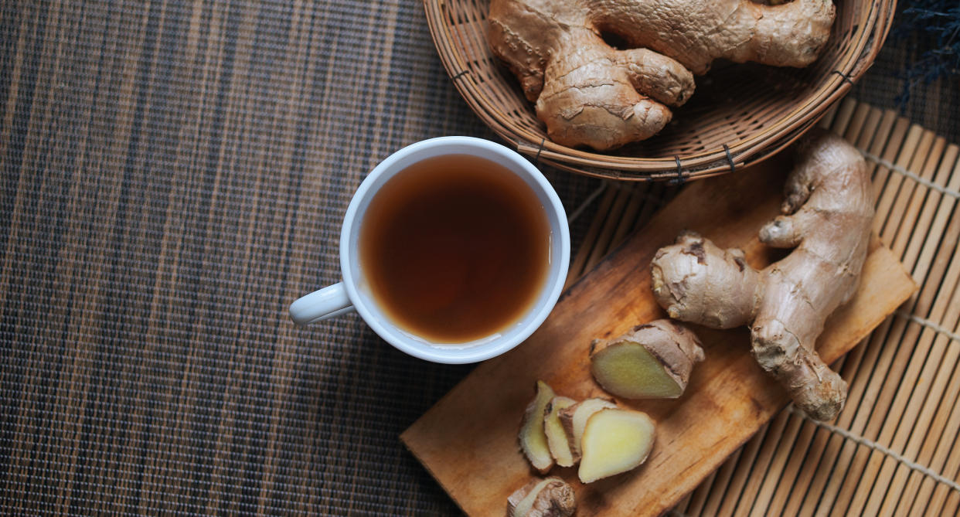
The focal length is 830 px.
Quick check: width of the white ceramic mug? (in mm) Roughly is fine. Just the number.
=> 82
In this image, is the large ginger root at (786,280) narrower than 200 mm?
=> Yes.
Does the brown tea liquid measure wider than 100 mm across?
=> No.
Compare the mug handle with the sliced ginger piece at (647,361): which one is closer to the camera?
=> mug handle
